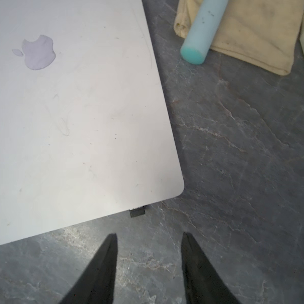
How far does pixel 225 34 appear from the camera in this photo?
0.573 feet

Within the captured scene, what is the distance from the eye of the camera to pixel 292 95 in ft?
0.606

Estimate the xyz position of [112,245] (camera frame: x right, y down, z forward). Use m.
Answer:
(-0.020, 0.044, 0.086)

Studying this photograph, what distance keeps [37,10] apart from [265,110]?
248 millimetres

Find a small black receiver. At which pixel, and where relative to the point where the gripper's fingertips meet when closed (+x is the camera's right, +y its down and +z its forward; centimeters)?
(138, 212), offset (-1.2, 0.6, 7.1)

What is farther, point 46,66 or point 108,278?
point 46,66

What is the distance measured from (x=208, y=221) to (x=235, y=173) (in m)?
0.054

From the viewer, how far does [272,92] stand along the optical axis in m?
0.183

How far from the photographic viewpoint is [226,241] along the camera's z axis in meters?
0.175

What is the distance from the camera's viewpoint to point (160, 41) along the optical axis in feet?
0.575

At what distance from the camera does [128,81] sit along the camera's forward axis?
16.2 cm

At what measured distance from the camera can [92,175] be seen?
0.155 meters

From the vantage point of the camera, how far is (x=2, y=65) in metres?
0.155

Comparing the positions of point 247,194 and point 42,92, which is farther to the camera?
point 247,194

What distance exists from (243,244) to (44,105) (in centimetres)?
23.1

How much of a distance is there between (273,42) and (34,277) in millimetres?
322

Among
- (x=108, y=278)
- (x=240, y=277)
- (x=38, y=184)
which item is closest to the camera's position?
(x=108, y=278)

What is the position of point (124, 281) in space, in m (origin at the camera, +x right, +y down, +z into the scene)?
(-0.027, 0.116, 0.166)
